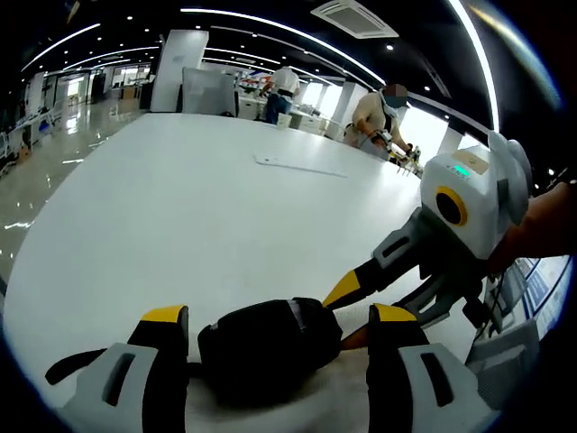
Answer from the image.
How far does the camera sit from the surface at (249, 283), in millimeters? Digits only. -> 193
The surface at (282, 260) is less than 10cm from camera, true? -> No.
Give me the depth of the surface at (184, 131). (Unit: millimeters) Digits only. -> 535
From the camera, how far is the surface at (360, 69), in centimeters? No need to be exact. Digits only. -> 347
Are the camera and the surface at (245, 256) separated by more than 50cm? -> No.
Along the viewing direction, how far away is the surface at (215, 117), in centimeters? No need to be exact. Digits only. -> 82
